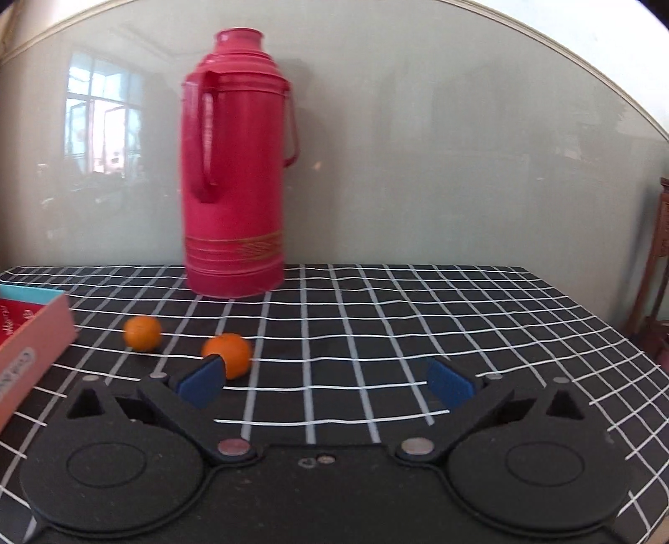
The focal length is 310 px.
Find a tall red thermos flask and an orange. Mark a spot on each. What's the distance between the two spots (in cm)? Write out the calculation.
Tall red thermos flask: at (238, 93), depth ~ 29.4 cm
Orange: at (231, 346), depth ~ 24.2 cm
Difference across the image ~ 26.8 cm
Depth difference = 29.4 - 24.2 = 5.2 cm
Distance = sqrt(difference across the image**2 + depth difference**2) = sqrt(26.8**2 + 5.2**2) = 27.3 cm
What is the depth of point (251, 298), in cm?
39.0
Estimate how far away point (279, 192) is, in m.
0.394
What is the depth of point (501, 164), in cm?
49.8
